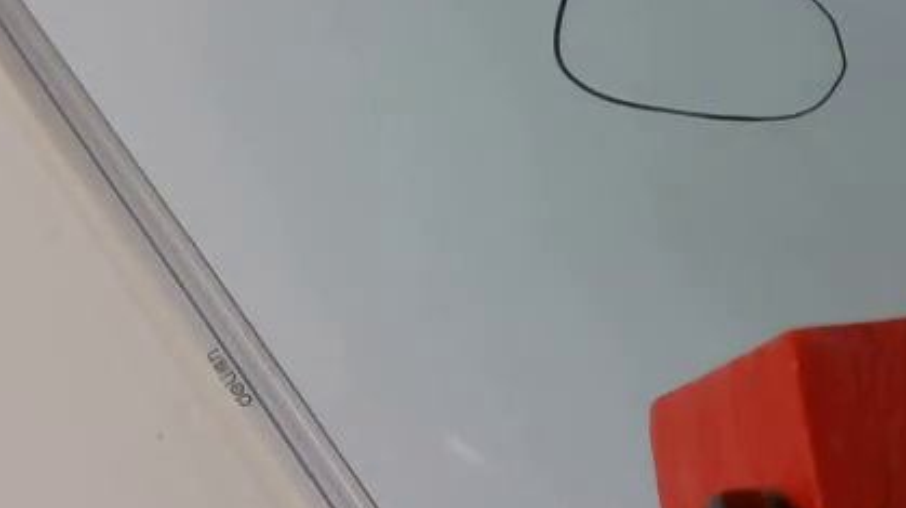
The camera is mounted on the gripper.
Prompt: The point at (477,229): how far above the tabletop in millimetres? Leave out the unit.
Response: 0

